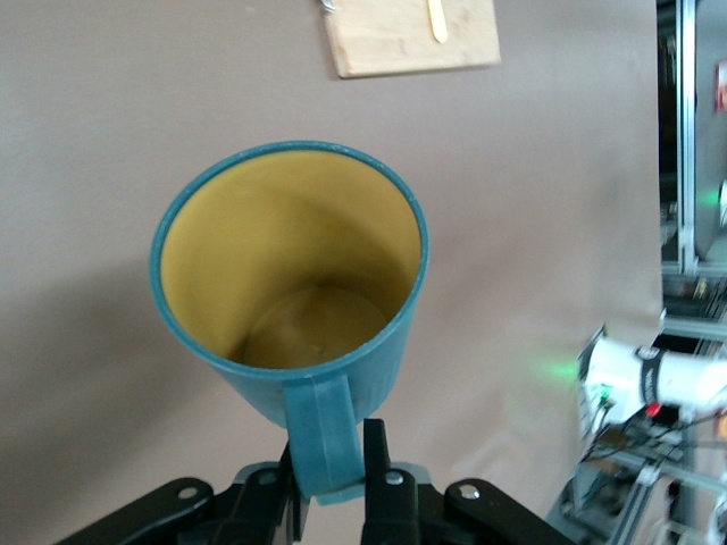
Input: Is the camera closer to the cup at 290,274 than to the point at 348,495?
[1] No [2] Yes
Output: 1
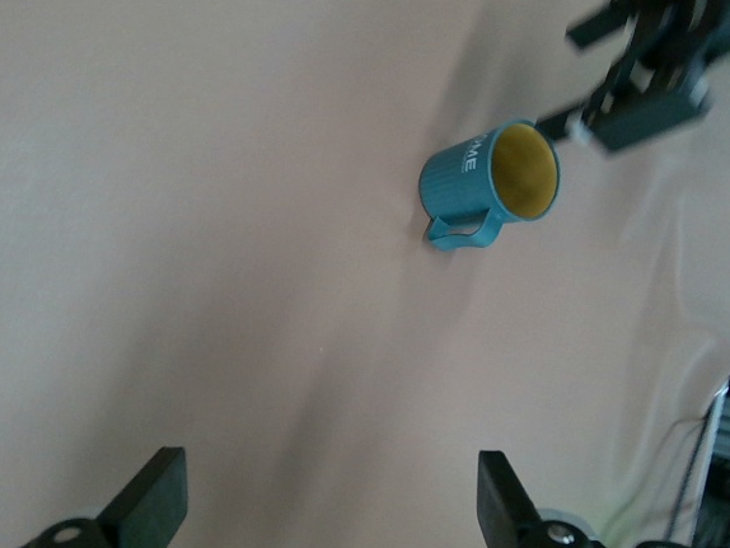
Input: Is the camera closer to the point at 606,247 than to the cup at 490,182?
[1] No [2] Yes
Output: 1
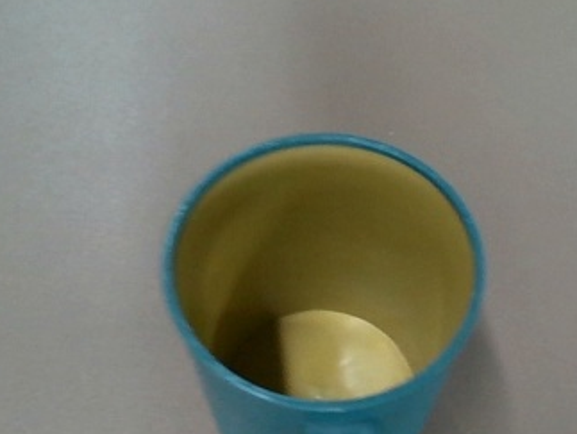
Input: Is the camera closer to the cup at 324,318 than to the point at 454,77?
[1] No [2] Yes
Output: 2
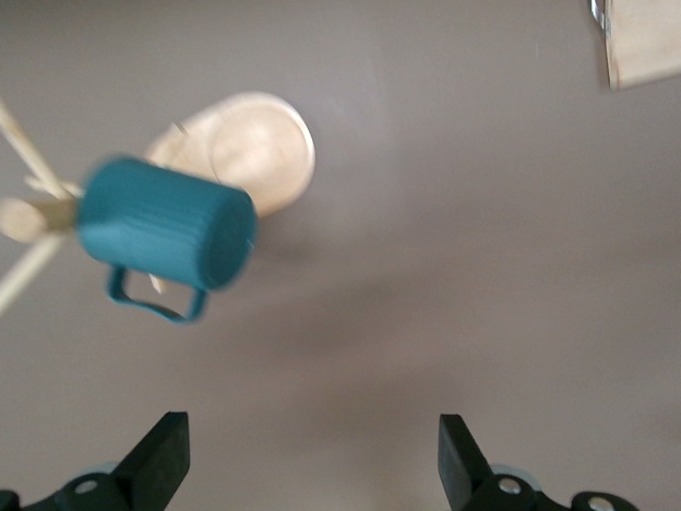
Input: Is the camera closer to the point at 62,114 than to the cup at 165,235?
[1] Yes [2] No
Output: 2
